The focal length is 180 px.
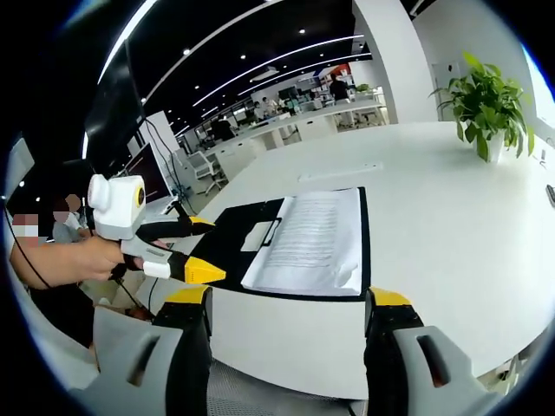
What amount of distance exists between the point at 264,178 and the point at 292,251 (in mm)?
501

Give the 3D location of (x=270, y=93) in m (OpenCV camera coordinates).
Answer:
(-0.512, -4.100, 5.327)

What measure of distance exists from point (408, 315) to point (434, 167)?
0.525 m

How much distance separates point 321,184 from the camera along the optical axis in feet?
1.826

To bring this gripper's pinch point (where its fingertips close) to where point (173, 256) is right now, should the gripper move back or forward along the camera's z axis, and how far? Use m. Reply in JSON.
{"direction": "forward", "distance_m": 0.049}

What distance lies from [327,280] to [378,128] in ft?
3.203

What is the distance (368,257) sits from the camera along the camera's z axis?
0.917 feet

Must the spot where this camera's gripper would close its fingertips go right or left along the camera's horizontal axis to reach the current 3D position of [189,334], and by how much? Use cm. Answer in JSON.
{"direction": "left", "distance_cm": 6.0}

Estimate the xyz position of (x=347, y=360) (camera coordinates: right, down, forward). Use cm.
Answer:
(7.7, 18.3, 16.1)

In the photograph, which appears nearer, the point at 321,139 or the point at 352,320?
the point at 352,320

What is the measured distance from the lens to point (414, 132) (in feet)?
2.229

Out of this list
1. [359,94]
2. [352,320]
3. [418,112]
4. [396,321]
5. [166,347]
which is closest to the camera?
[166,347]

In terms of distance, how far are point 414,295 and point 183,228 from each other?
35.8cm

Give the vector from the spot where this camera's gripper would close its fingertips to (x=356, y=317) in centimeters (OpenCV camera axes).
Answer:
(9.4, 8.3, 8.2)

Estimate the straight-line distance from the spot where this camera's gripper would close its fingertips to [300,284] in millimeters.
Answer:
164

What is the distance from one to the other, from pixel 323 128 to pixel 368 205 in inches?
86.16

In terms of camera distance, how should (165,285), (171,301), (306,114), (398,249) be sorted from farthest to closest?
1. (306,114)
2. (165,285)
3. (398,249)
4. (171,301)

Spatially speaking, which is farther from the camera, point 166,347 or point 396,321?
point 396,321

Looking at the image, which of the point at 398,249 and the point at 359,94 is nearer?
the point at 398,249

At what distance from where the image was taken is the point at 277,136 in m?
3.387

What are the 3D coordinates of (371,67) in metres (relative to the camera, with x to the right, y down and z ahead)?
(3.167, -5.313, 4.541)

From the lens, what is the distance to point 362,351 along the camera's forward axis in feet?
0.537

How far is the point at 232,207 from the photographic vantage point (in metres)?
0.657

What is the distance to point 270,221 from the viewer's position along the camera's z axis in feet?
1.605

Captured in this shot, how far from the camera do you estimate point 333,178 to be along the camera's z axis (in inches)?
22.16

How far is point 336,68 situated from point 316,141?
632.2cm

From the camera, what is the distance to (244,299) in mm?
301
